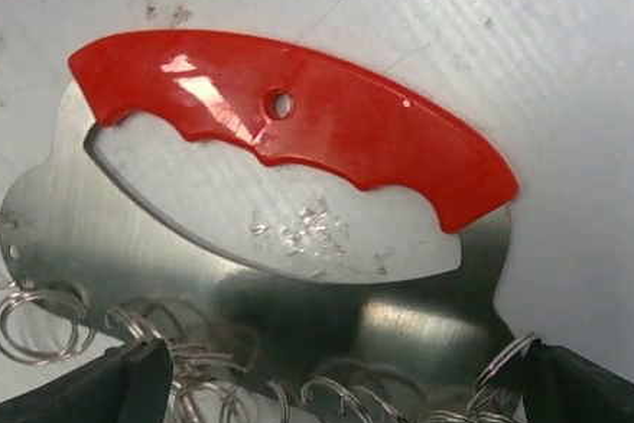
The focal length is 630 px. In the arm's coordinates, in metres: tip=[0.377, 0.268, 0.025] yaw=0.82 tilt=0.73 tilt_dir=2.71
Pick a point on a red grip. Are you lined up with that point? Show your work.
Red grip: at (205, 78)
Spot straight below the gripper: (358, 341)
Offset right in the image ≈ -0.038 m
Offset up in the image ≈ 0.066 m
Image right, in the arm's axes = (cos(yaw), sin(yaw)) = (cos(0.82), sin(0.82)) = (0.682, 0.731)
Image up, in the arm's axes = (-sin(yaw), cos(yaw)) = (-0.731, 0.682)
Move = offset right · image right + offset up · image up = -0.038 · (0.682, 0.731) + 0.066 · (-0.731, 0.682) = (-0.074, 0.017) m
Target = tip + move = (0.377, 0.268) + (-0.074, 0.017) = (0.303, 0.285) m
Length of the move = √((-0.074)² + 0.017²) = 0.076 m
Lined up (within 0.02 m)? 0.076 ≥ 0.02, so no
